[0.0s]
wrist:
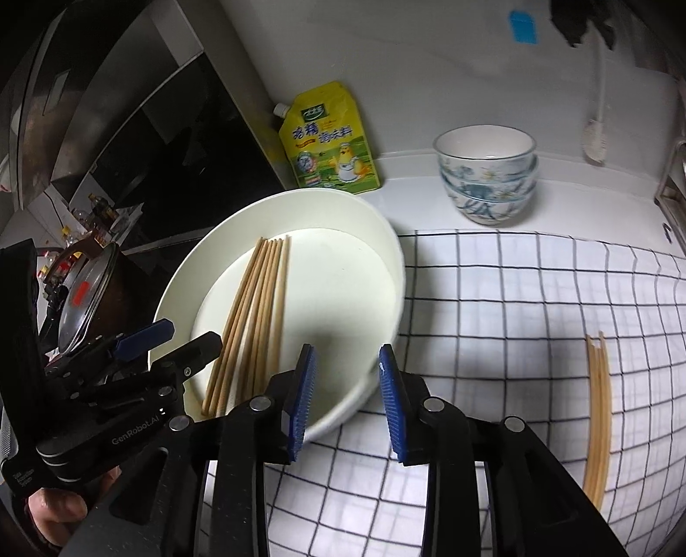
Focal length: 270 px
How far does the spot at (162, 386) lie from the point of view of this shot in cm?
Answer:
10.3
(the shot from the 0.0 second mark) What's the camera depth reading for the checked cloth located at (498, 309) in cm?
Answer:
22.7
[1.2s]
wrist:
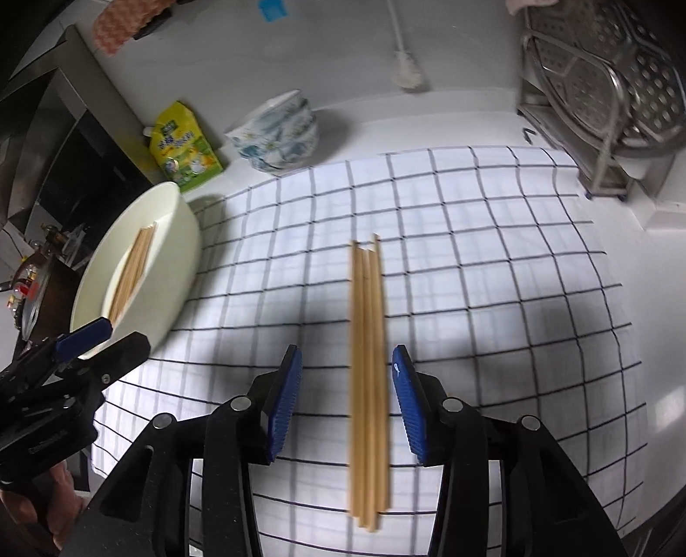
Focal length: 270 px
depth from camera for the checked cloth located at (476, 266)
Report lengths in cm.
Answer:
21.1
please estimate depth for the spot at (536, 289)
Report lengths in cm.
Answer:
18.2
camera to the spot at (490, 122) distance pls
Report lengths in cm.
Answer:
31.5
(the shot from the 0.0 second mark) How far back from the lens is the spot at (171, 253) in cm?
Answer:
51.8
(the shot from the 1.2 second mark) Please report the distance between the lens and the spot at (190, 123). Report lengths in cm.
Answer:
36.5
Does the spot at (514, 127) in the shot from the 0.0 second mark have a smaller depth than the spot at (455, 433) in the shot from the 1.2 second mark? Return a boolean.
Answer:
false
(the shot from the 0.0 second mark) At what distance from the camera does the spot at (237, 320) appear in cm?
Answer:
28.6
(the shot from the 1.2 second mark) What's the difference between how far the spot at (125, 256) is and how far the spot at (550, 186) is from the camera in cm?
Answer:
16.1
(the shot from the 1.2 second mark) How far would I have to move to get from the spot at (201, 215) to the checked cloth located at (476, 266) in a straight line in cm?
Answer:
37.7
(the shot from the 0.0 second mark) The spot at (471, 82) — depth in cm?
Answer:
24.5
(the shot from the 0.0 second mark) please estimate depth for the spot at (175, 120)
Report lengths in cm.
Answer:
28.5
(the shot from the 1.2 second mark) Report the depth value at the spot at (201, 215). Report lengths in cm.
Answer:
36.5
